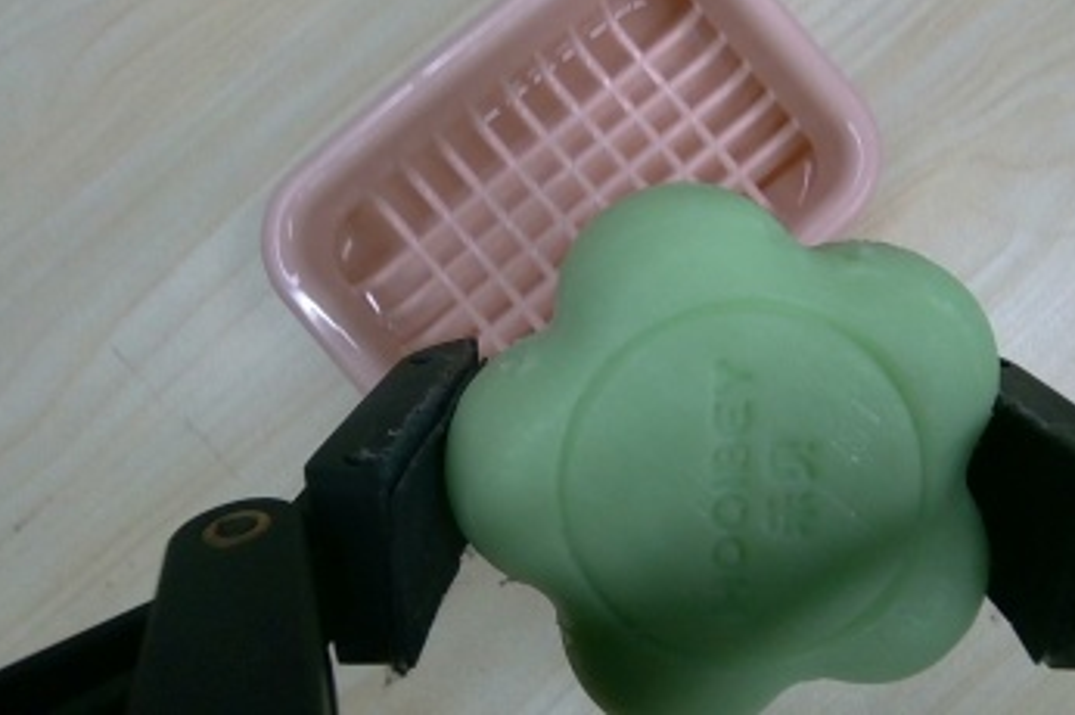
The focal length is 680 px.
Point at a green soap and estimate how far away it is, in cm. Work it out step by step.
Location: (709, 442)
Edges: (448, 449), (970, 449)
Size in pixels = 970 - 448 = 522 px
Actual size ≈ 5.9 cm
Depth = focal length × actual size / size in pixels = 680 × 5.9 / 522 = 7.7 cm
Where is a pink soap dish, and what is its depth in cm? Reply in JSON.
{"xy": [632, 79], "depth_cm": 16.7}
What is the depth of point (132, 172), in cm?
16.9
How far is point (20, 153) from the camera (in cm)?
16.8
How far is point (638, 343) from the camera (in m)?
0.069
